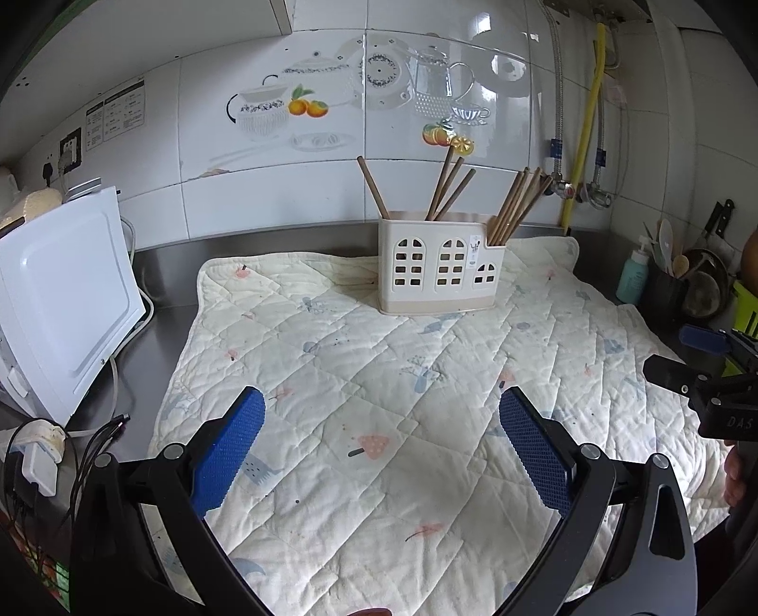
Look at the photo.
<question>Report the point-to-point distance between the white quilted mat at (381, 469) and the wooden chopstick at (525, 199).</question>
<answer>About 14 in.</answer>
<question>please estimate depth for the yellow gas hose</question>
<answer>About 19 in.</answer>
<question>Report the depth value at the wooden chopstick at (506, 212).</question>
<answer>About 14 in.</answer>
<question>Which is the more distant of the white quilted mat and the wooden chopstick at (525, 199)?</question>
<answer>The wooden chopstick.</answer>
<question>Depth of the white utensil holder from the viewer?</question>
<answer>About 16 in.</answer>
